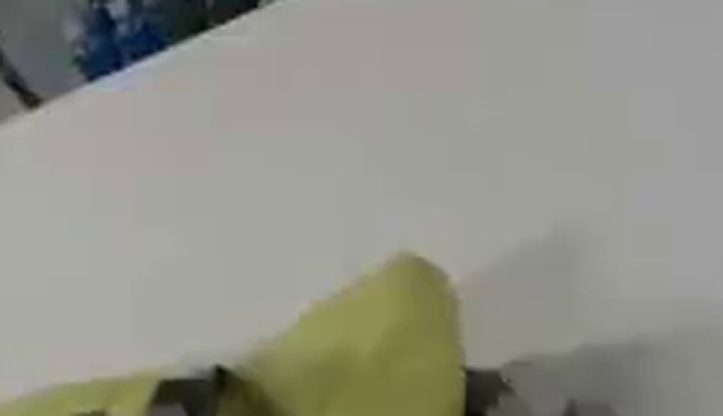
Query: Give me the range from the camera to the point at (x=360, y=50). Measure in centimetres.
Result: Roughly 41.9cm from the viewpoint.
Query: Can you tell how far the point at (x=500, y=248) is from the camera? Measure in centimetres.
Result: Depth: 28.7cm.
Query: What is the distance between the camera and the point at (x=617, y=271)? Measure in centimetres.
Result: The camera is 26.1cm from the point at (x=617, y=271).
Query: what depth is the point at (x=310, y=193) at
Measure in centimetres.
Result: That's 35.1cm.
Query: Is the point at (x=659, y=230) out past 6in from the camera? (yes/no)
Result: yes
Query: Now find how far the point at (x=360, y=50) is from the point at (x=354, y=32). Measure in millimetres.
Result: Estimated: 19mm.
